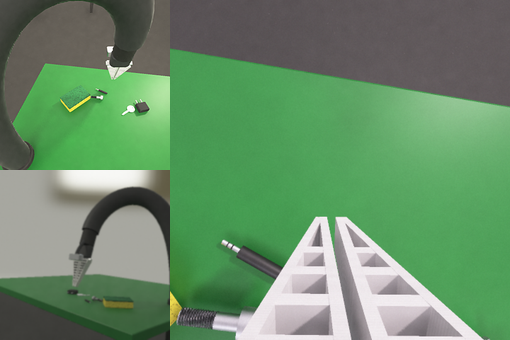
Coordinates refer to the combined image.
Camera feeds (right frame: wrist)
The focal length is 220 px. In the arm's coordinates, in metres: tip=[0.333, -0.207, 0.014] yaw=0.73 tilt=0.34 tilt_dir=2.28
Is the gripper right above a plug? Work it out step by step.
Plug: at (255, 259)
Going straight down, the gripper lands at: (321, 217)
Error right in the picture ≈ -0.045 m
Error up in the picture ≈ -0.027 m
Picture right, in the arm's axes = (cos(yaw), sin(yaw)) = (cos(0.73), sin(0.73)) = (0.745, 0.667)
Picture up, in the arm's axes = (-sin(yaw), cos(yaw)) = (-0.667, 0.745)
Move = error right · picture right + error up · picture up = -0.045 · (0.745, 0.667) + (-0.027) · (-0.667, 0.745) = (-0.016, -0.050) m
Goal = tip + move = (0.333, -0.207) + (-0.016, -0.050) = (0.317, -0.257) m
Length of the move = √((-0.016)² + (-0.050)²) = 0.052 m
Lined up (within 0.02 m)? 0.052 ≥ 0.02, so no
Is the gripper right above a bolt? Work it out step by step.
Bolt: at (216, 319)
Going straight down, the gripper lands at: (321, 217)
Error right in the picture ≈ -0.066 m
Error up in the picture ≈ -0.062 m
Picture right, in the arm's axes = (cos(yaw), sin(yaw)) = (cos(0.73), sin(0.73)) = (0.745, 0.667)
Picture up, in the arm's axes = (-sin(yaw), cos(yaw)) = (-0.667, 0.745)
Move = error right · picture right + error up · picture up = -0.066 · (0.745, 0.667) + (-0.062) · (-0.667, 0.745) = (-0.008, -0.090) m
Goal = tip + move = (0.333, -0.207) + (-0.008, -0.090) = (0.325, -0.297) m
Length of the move = √((-0.008)² + (-0.090)²) = 0.090 m
Lined up (within 0.02 m)? 0.090 ≥ 0.02, so no
